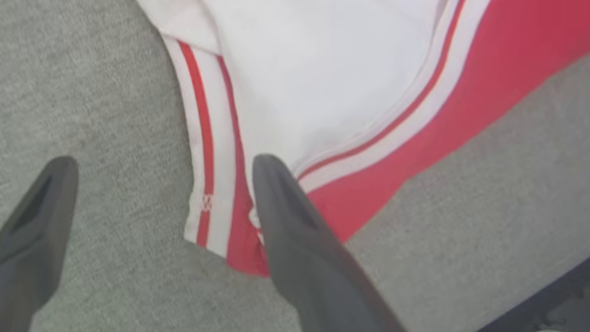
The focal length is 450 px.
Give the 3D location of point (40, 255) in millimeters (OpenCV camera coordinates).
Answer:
(-46, 17, 74)

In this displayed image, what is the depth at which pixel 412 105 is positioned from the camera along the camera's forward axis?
0.567ft

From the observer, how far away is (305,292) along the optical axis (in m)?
0.082

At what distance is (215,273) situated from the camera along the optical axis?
0.173m

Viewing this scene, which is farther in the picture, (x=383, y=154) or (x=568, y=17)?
(x=568, y=17)

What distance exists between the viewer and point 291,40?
155 millimetres

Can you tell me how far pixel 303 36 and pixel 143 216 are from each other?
87 millimetres

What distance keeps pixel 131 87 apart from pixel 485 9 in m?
0.138

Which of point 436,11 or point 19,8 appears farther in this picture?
point 436,11

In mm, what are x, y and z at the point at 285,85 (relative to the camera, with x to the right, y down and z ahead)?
(-3, -27, 153)

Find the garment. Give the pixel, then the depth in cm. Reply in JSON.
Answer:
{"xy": [329, 33], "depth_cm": 15.9}

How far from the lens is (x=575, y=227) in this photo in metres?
0.233

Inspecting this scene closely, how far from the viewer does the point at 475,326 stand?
216 millimetres

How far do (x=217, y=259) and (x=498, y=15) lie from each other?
143 mm

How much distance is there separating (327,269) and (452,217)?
143 mm

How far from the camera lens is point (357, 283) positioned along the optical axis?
7.7 cm

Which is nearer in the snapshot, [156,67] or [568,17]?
[156,67]

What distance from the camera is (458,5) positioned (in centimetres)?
18.1
